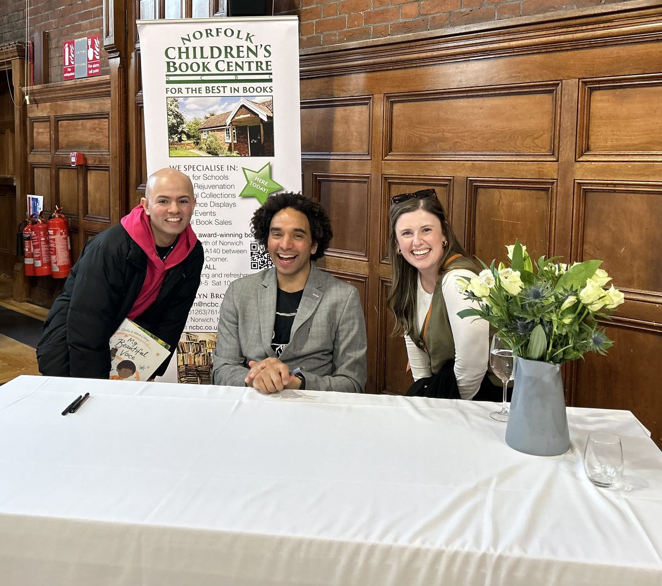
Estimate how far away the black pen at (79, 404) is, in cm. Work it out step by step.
Opposite edges: (67, 413), (88, 392)
Actual size parallel to the image plane ≈ 7.4 cm
Size in pixels = √((88 − 67)² + (413 − 392)²) = 30 px
Focal length ≈ 650 px
Depth = focal length × actual size / size in pixels = 650 × 7.4 / 30 = 160.3 cm
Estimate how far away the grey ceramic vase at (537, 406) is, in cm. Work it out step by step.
Opposite edges: (538, 361), (538, 456)
Actual size parallel to the image plane ≈ 20.3 cm
Size in pixels = 456 − 361 = 95 px
Depth = focal length × actual size / size in pixels = 650 × 20.3 / 95 = 138.9 cm
